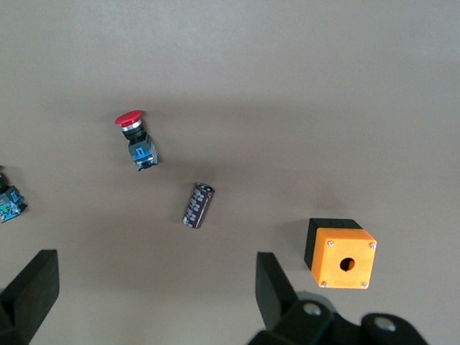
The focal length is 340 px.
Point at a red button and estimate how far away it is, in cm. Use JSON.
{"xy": [129, 118], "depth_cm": 45.6}
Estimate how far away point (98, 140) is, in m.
0.493
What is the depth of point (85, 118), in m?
0.485
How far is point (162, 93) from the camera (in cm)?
47.7
